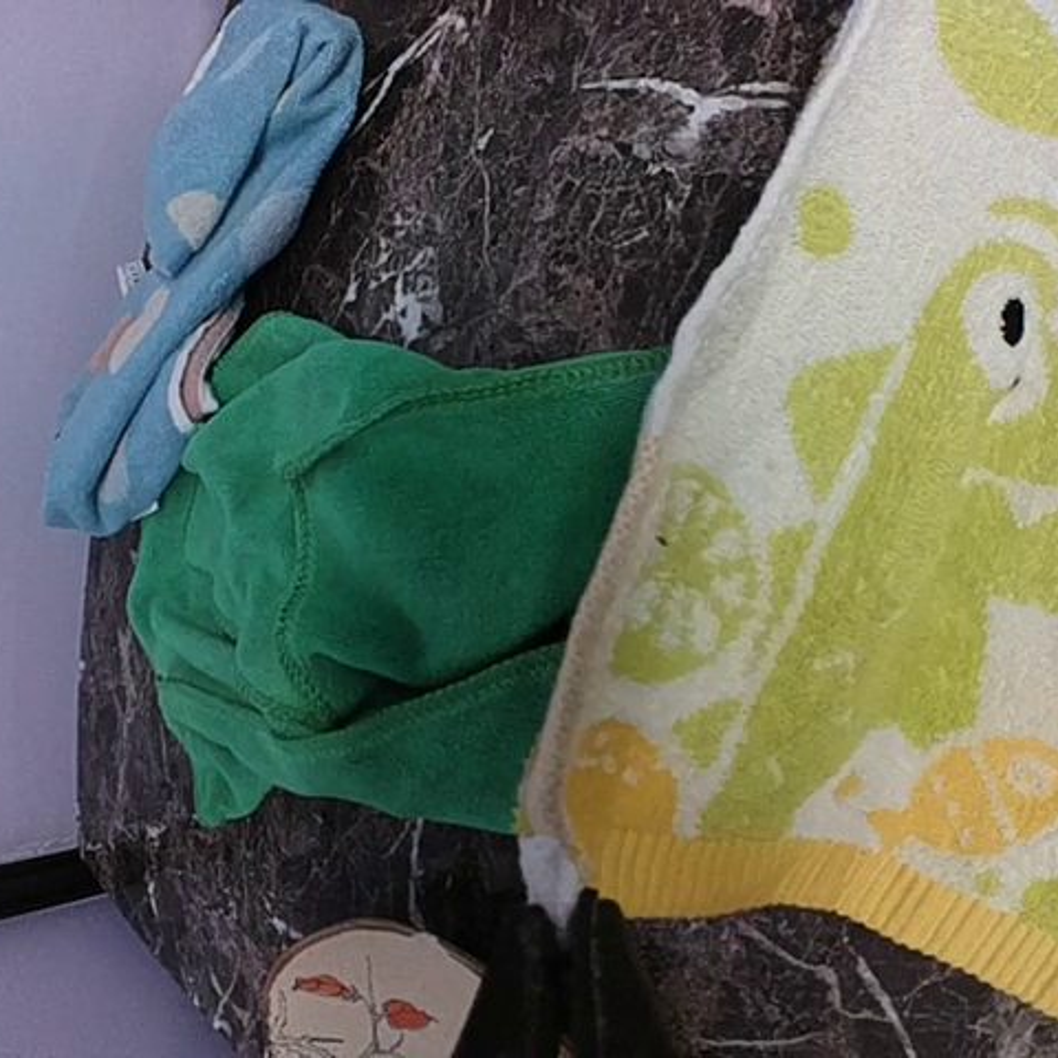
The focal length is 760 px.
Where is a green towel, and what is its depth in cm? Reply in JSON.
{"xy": [373, 541], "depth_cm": 20.4}
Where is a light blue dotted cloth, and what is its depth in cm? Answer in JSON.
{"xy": [250, 137], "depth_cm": 25.1}
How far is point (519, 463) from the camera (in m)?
0.197
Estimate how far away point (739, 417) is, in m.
0.147
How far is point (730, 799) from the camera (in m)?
0.160
